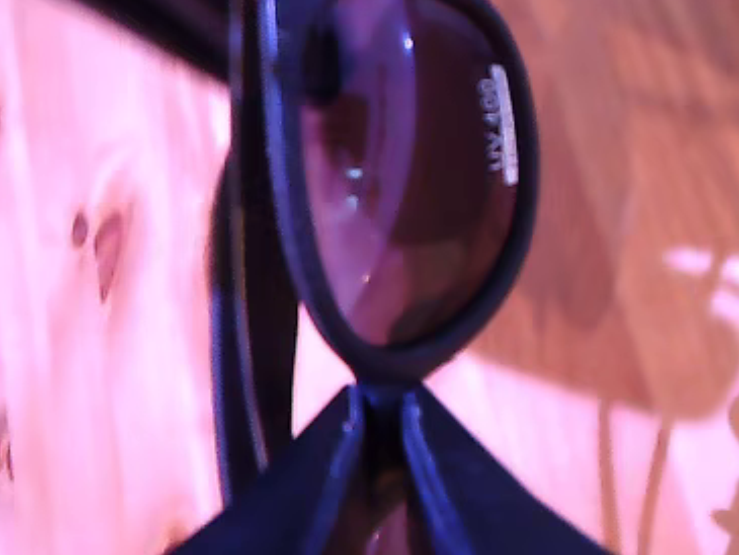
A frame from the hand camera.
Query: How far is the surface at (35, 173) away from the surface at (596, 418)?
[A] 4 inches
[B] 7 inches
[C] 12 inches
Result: [C] 12 inches
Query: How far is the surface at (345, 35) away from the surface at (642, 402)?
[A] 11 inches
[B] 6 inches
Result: [B] 6 inches
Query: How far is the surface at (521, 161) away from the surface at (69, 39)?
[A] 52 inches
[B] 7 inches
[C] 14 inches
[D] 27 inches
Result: [C] 14 inches
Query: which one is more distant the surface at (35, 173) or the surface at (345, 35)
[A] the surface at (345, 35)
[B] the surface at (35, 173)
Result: [B] the surface at (35, 173)
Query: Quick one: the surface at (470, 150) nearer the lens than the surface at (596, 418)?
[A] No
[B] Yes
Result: [B] Yes
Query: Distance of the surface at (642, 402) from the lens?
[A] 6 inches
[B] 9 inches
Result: [B] 9 inches
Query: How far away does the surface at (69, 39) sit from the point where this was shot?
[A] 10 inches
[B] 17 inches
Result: [B] 17 inches
